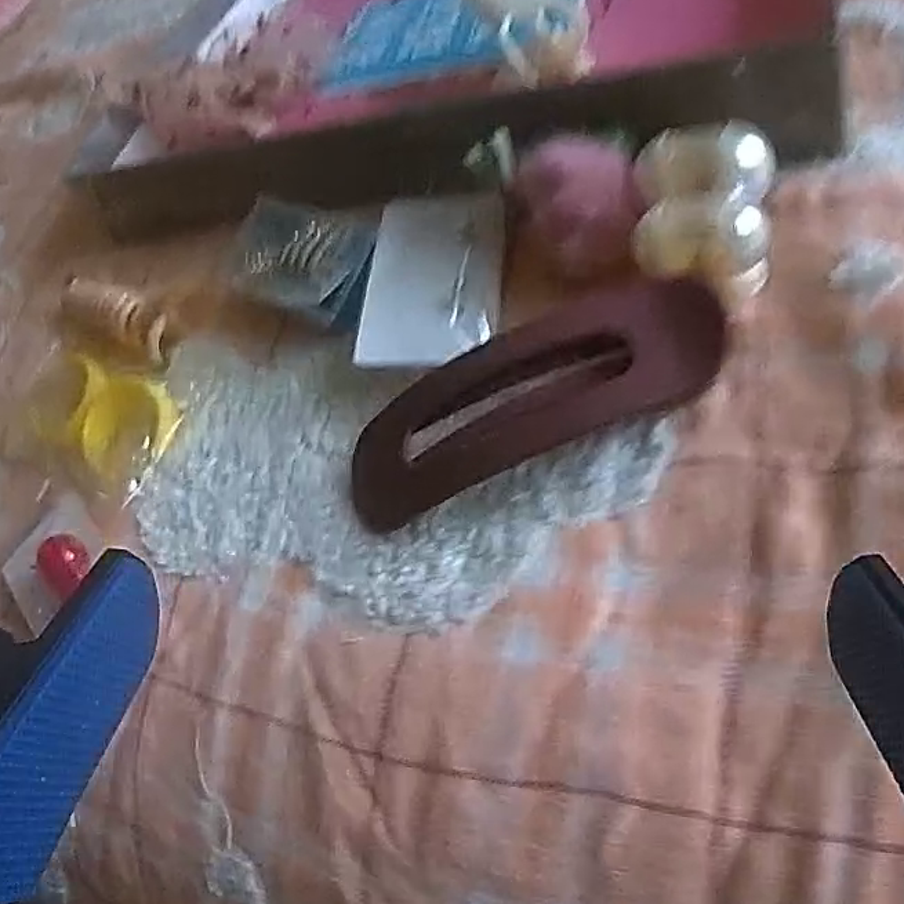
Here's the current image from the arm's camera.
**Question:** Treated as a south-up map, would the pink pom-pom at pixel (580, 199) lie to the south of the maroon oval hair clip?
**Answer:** yes

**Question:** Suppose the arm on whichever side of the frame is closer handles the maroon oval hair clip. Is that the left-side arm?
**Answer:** no

